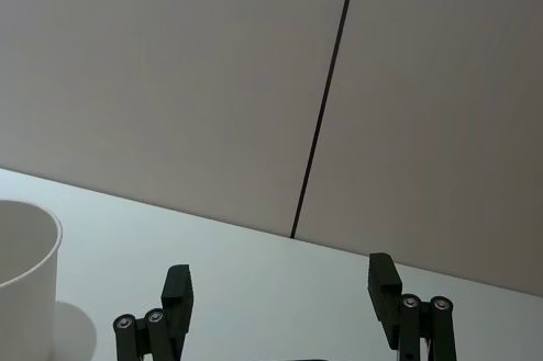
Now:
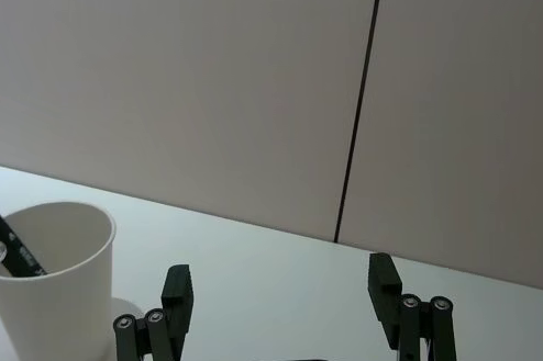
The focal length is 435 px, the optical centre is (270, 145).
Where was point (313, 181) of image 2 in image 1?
[273, 176]
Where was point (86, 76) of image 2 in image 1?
[26, 54]
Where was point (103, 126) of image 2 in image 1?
[46, 111]
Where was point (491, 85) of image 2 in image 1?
[457, 86]
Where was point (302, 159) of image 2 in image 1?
[263, 153]
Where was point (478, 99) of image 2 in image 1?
[443, 99]
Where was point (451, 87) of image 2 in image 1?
[417, 86]
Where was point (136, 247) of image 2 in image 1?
[82, 244]
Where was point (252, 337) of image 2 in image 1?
[209, 340]
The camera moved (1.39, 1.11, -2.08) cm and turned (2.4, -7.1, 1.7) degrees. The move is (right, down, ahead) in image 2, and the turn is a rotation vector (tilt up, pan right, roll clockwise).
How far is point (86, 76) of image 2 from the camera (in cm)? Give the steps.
Match in image 1: (26, 54)
Lens distortion: small
Corrected for the turn = (26, 54) rotated by (-2.4, 7.1, -1.7) degrees = (92, 84)
Disparity in y = 84 - 76 = 8 px, too small to triangulate
Depth by eye ≈ 49.6 cm
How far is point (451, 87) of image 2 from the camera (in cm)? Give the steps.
Match in image 1: (417, 86)
Lens distortion: small
Corrected for the turn = (417, 86) rotated by (-2.4, 7.1, -1.7) degrees = (477, 97)
Disparity in x = 477 - 451 = 26 px
Pixels from centre = 477 - 270 = 207 px
Depth = (focal length × move right - pixels from centre × move ahead) / disparity = (435 × 1.39 - 207 × (-2.08)) / 26 = (604.65 - (-430.56)) / 26 = 1035.21 / 26 = 39.8 cm
